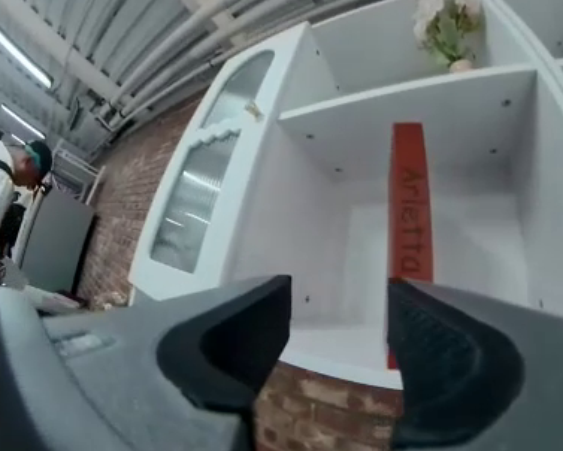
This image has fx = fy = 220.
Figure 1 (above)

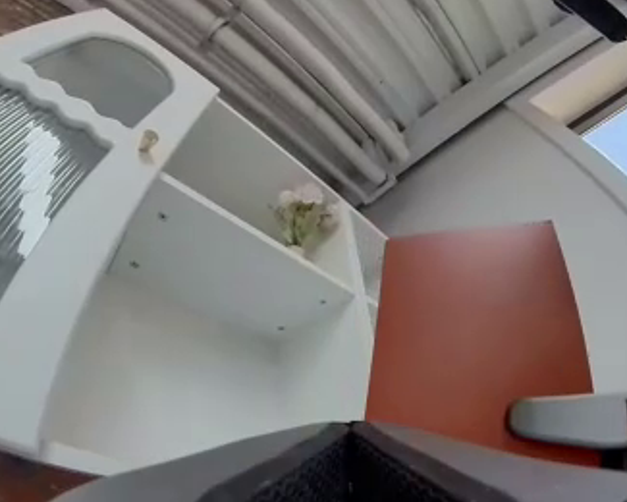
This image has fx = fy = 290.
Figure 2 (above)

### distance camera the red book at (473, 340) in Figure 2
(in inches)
8.0 inches.

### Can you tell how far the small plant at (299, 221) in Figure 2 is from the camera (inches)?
27.2 inches.

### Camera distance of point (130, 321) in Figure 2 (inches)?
18.3 inches.

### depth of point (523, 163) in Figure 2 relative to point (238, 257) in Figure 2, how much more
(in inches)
25.8 inches.

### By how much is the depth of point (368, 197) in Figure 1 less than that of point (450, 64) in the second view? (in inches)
39.1 inches.

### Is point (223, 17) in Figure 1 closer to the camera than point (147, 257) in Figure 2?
No.

